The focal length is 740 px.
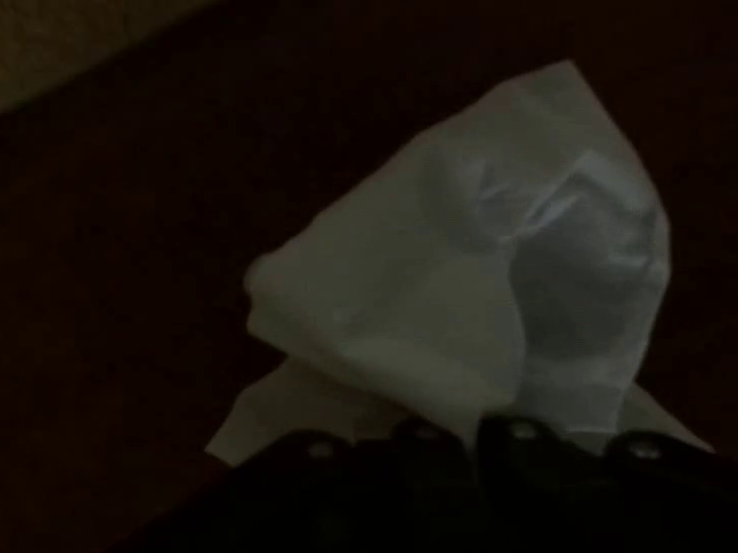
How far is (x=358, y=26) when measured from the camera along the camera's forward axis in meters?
0.16

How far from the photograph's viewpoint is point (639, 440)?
126 mm

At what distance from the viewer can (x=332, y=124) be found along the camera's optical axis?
0.16 metres

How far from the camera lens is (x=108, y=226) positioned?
0.17 metres

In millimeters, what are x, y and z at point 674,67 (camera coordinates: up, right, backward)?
(43, 63, -162)

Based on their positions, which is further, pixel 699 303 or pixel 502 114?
pixel 699 303

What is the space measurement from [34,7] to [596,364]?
13.9 centimetres

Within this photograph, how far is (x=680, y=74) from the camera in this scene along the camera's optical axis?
0.16 metres

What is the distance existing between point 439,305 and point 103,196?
80 mm

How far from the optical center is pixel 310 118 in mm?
163

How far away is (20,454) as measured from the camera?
174 mm

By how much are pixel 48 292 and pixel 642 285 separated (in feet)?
0.43

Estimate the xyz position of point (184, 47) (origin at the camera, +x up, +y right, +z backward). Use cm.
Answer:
(5.0, -4.0, -15.9)

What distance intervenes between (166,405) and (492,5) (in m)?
0.12

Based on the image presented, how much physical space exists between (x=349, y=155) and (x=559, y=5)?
2.08 inches

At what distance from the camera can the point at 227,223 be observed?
16.6 centimetres

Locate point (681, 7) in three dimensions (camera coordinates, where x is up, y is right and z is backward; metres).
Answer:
(0.055, 0.063, -0.160)

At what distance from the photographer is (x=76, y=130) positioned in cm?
16.2

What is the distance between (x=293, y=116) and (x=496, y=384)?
0.07 metres
